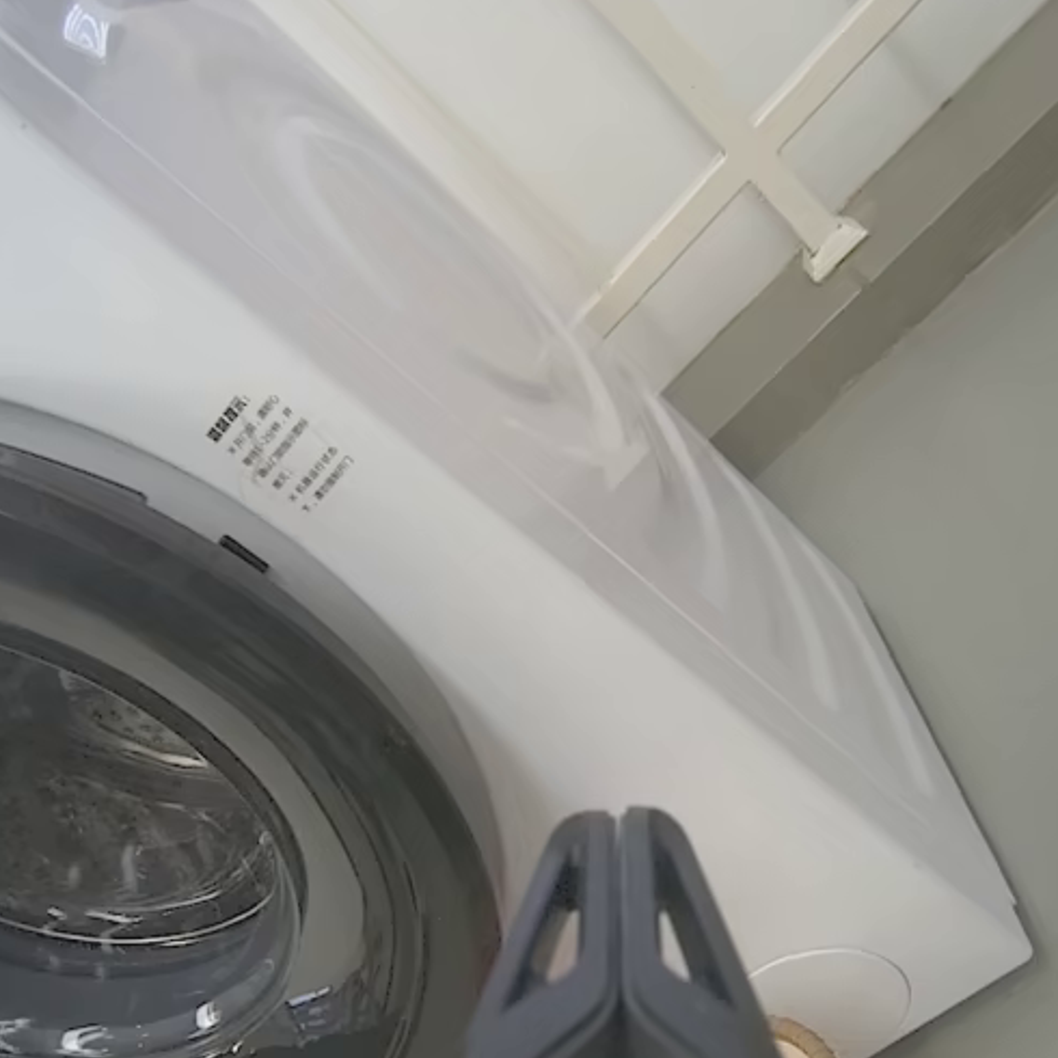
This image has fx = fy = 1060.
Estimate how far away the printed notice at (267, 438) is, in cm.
35.3
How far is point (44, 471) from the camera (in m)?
0.335
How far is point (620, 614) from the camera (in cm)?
41.0
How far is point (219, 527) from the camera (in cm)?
36.9
